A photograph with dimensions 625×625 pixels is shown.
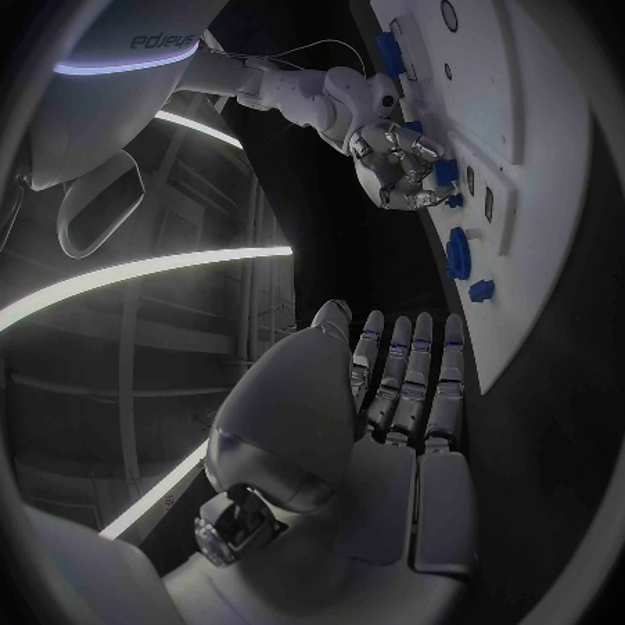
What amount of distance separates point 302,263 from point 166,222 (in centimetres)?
166.8

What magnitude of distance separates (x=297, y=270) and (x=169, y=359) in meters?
1.745

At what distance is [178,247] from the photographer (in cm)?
188.9

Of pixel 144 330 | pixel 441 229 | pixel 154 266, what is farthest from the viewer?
pixel 144 330

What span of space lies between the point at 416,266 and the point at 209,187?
8.708 feet

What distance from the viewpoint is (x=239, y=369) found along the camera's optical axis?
2841 millimetres

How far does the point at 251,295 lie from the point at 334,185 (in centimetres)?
216.7

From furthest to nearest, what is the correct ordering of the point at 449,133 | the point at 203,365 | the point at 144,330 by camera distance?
the point at 203,365 → the point at 144,330 → the point at 449,133

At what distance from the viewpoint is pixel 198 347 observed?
7.227 ft

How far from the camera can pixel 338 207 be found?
1.398 m

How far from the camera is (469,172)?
4.96 inches

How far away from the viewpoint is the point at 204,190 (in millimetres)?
2138

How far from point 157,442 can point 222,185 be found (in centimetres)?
292.9

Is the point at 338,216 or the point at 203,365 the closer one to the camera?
the point at 338,216

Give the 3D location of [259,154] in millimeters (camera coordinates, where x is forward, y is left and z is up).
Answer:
(1171, 386, 921)

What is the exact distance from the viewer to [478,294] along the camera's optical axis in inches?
5.72

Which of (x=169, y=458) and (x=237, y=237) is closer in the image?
(x=169, y=458)

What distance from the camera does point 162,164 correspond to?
159.6 cm

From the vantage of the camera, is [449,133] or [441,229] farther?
[441,229]

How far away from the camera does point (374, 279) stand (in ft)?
4.345

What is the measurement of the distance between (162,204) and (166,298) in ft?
2.959

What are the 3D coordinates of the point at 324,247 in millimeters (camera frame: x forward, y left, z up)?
(1665, -111, 471)

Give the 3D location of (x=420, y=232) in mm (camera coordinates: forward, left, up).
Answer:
(1110, -727, 438)
